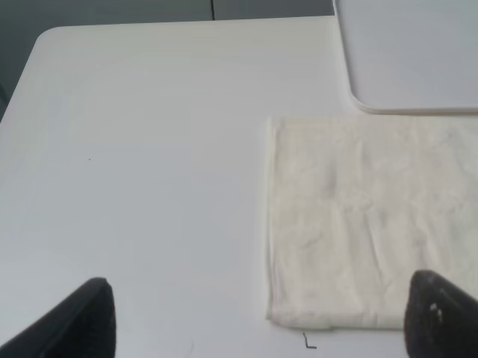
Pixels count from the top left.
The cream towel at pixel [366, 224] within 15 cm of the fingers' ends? Nope.
